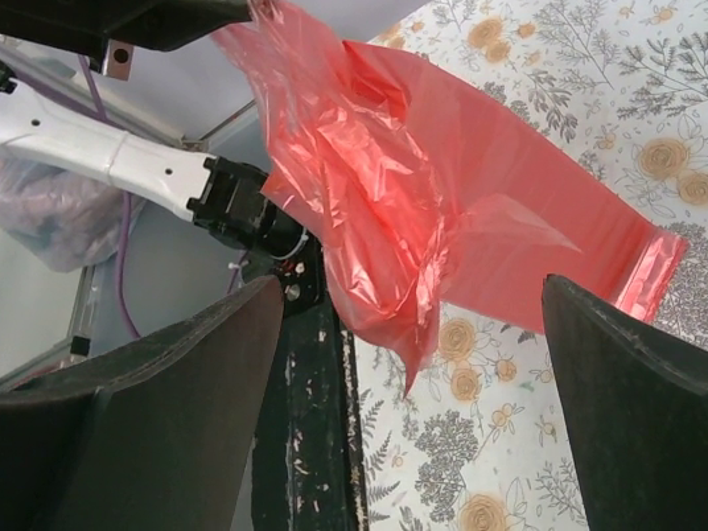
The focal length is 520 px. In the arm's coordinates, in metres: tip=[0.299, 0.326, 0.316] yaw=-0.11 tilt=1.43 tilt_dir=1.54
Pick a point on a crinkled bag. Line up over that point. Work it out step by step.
Crinkled bag: pixel (353, 118)
Going straight down, the gripper lands at: (632, 429)
Gap right in the picture ~ -0.022 m
Gap up in the picture ~ 0.068 m
Picture right, in the arm's axes = (cos(yaw), sin(yaw)) = (cos(-0.11), sin(-0.11)) = (0.994, -0.110)
Picture up, in the arm's axes = (-sin(yaw), cos(yaw)) = (0.110, 0.994)
Move = gap right * picture right + gap up * picture up = -0.022 * (0.994, -0.110) + 0.068 * (0.110, 0.994) = (-0.014, 0.070) m
Target = tip + move = (0.299, 0.326) + (-0.014, 0.070) = (0.285, 0.396) m
Distance to move = sqrt((-0.014)**2 + 0.070**2) = 0.071 m
Lined up before the move (within 0.02 m)? 0.071 >= 0.02, so no
